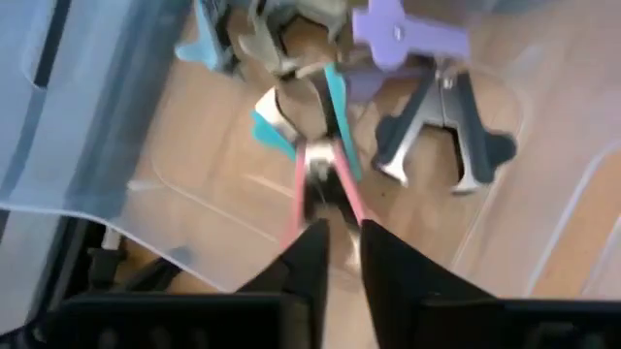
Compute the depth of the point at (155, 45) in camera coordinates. 6.8 in
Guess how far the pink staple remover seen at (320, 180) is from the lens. 5.3 in
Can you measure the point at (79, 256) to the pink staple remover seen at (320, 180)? 5.6 in
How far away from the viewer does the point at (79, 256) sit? 6.7 in
